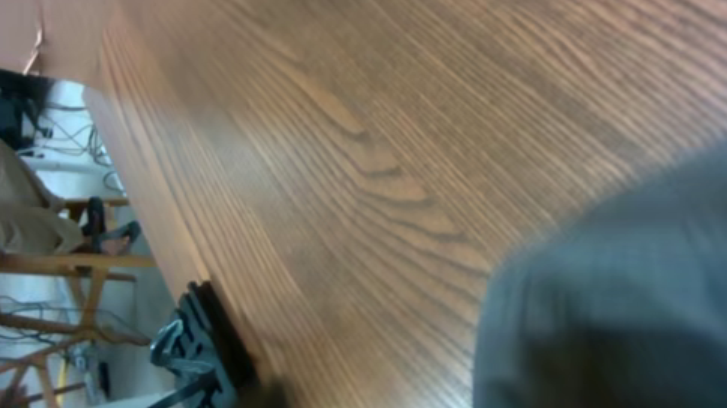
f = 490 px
How much is the distance from the spot at (117, 104) to the spot at (29, 287) in cm? Answer: About 159.7 centimeters
Need depth of the spot at (129, 69) from the camera. I need it in cm. Answer: About 57.3 centimeters
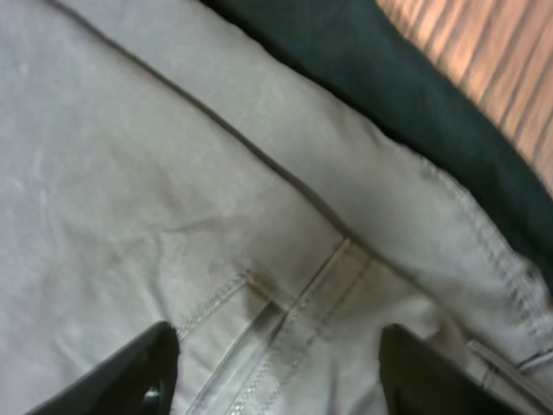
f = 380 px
How much is the distance from the spot at (537, 219) to the spot at (0, 46) in cm? Answer: About 20.7 centimeters
Need depth of the spot at (370, 96) from the camera. I need it in cm. Answer: About 12.1 centimeters
